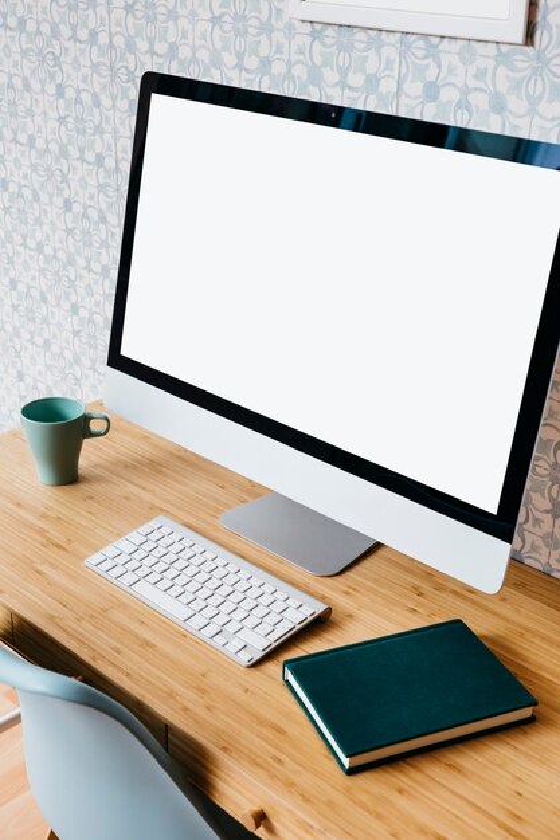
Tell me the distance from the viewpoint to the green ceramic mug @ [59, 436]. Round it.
194 centimeters

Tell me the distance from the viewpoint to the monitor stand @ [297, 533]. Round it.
189 centimeters

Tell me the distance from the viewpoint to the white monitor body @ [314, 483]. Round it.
180 centimeters

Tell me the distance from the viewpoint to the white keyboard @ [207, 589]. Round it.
177 centimeters

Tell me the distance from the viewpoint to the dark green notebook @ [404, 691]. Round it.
160 centimeters

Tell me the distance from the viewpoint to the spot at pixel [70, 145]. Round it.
237 centimeters

